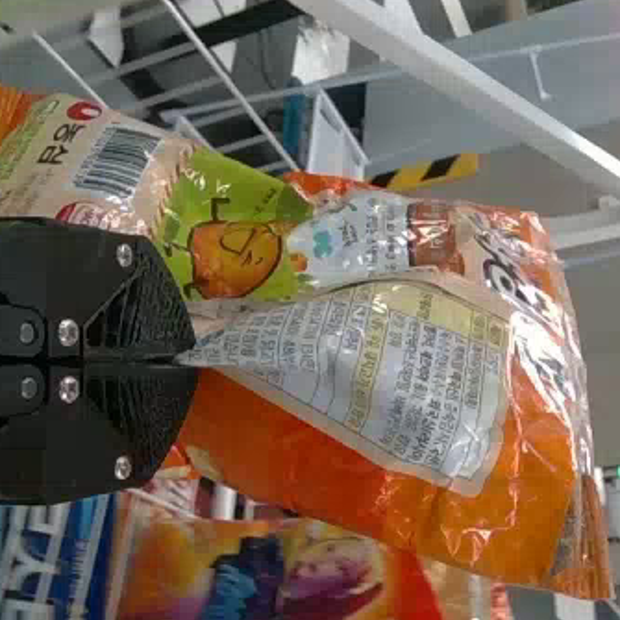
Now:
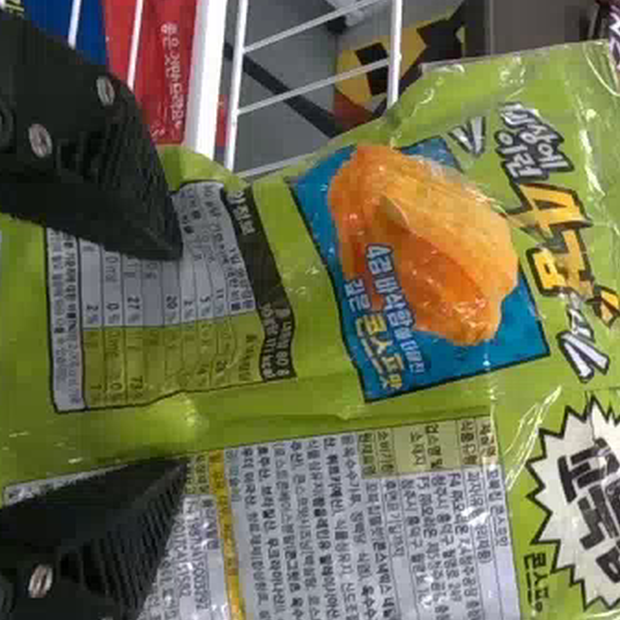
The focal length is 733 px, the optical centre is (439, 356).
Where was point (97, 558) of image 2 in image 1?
on the gripper
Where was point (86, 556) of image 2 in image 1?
on the gripper
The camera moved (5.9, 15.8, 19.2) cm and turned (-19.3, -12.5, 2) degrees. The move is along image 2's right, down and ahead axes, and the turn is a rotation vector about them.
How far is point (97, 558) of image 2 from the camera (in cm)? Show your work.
Same point in image 1: it moves with the camera, so can't triangulate
Estimated depth ~ 11.5 cm
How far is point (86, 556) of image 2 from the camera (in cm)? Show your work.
Same point in image 1: it moves with the camera, so can't triangulate
Estimated depth ~ 11.3 cm
